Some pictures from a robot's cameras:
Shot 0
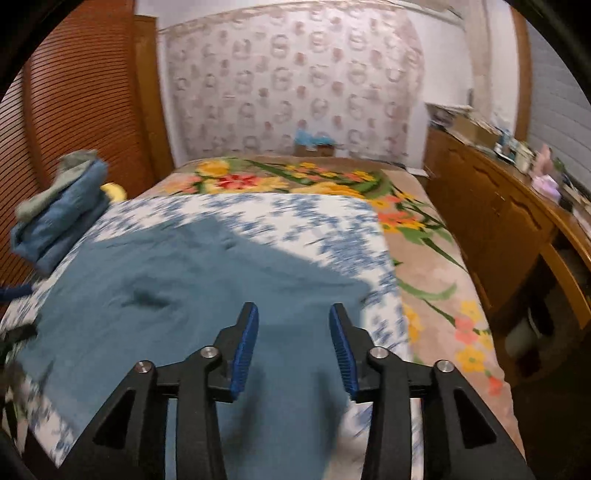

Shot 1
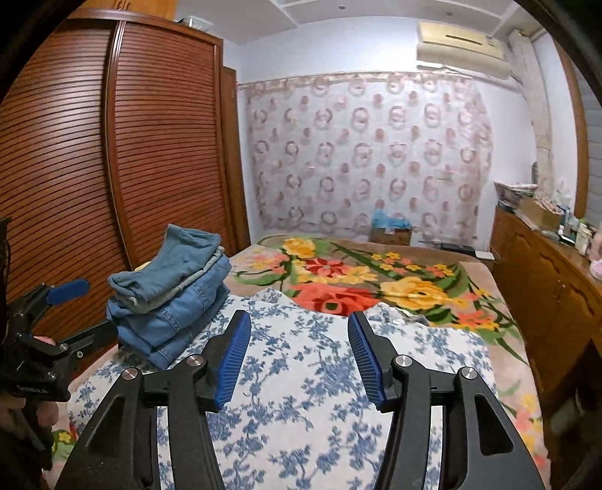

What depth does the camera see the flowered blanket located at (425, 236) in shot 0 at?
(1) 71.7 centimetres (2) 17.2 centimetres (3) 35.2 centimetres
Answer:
(1)
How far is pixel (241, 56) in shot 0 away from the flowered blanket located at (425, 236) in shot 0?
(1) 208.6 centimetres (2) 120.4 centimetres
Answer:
(1)
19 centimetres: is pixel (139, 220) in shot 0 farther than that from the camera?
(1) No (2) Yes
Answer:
(2)
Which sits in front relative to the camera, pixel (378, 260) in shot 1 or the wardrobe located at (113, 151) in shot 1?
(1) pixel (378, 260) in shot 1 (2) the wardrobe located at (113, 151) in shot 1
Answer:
(2)
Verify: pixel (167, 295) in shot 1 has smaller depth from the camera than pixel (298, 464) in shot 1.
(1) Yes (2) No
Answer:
(2)
